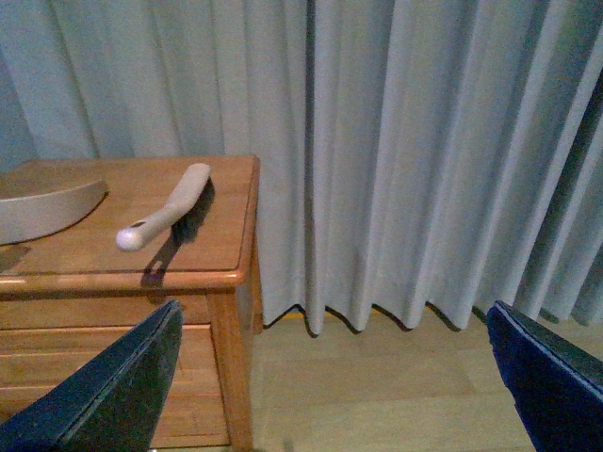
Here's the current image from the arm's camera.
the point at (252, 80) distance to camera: 70.9 centimeters.
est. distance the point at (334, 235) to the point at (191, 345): 49.3 centimeters.
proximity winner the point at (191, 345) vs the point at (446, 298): The point at (191, 345).
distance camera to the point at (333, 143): 76.0 centimeters.
